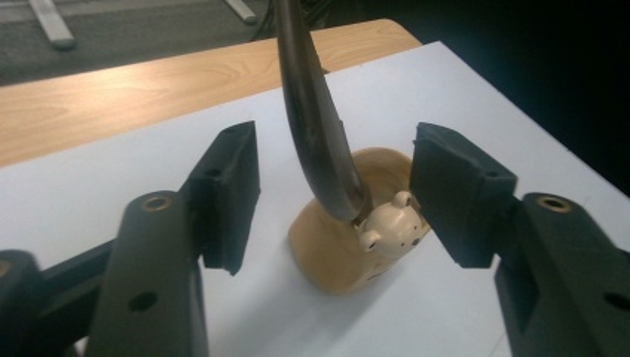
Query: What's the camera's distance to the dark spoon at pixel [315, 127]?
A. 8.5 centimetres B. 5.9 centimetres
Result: B.
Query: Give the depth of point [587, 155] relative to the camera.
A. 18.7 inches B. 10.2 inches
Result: A.
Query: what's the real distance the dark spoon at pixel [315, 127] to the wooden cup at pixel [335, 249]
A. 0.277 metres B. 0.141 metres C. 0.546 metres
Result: B.
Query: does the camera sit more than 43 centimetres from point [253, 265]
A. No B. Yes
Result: A.
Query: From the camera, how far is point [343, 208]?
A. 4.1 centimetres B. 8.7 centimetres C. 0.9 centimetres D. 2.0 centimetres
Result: B.
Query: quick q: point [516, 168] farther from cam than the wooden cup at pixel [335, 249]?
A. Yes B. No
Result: A.
